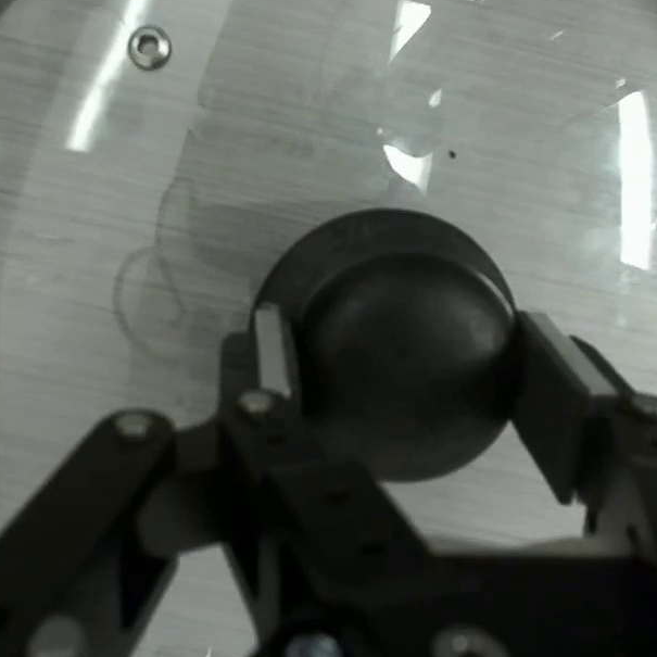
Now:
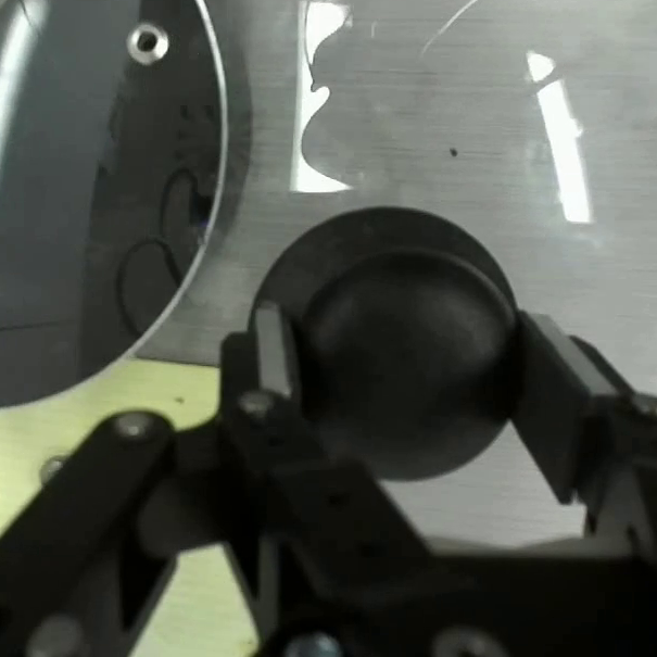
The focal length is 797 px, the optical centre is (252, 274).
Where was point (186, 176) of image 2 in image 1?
moved
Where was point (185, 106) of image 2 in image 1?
moved
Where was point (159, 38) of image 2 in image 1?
moved
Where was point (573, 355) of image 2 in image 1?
on the gripper
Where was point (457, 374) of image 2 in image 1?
moved
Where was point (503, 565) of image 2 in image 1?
on the gripper
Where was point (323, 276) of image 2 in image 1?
moved
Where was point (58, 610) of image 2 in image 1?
on the gripper
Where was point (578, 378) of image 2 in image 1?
on the gripper
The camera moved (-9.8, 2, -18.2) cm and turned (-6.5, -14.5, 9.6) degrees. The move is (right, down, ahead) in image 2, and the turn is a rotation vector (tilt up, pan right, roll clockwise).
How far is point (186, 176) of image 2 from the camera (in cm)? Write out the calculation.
In image 1: it moved, so can't triangulate
Depth ≈ 21.0 cm
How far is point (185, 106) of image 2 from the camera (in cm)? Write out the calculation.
In image 1: it moved, so can't triangulate
Depth ≈ 20.7 cm
